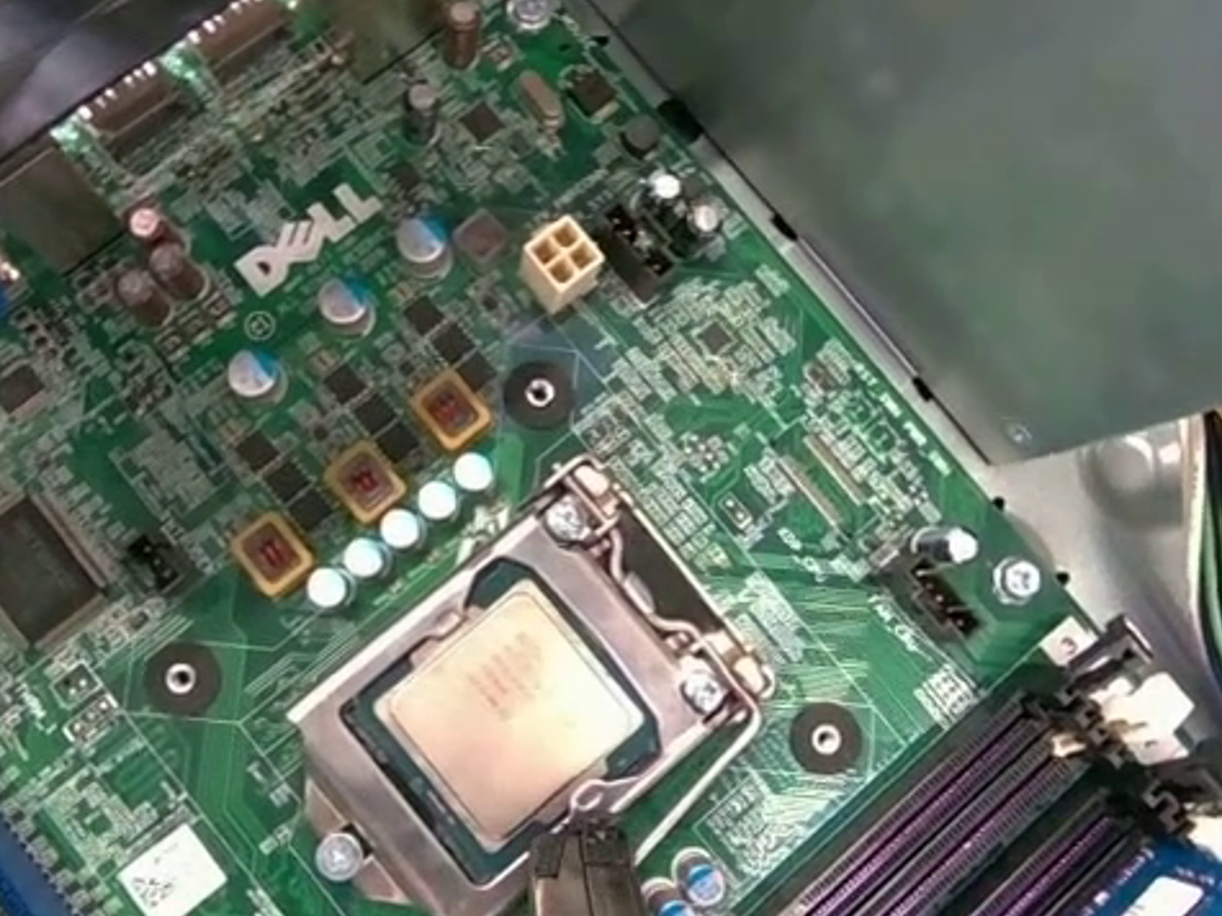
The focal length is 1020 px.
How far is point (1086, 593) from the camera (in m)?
0.189
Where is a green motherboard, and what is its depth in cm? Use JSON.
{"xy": [783, 469], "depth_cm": 17.8}
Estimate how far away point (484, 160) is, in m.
0.183
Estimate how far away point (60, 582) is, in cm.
16.7
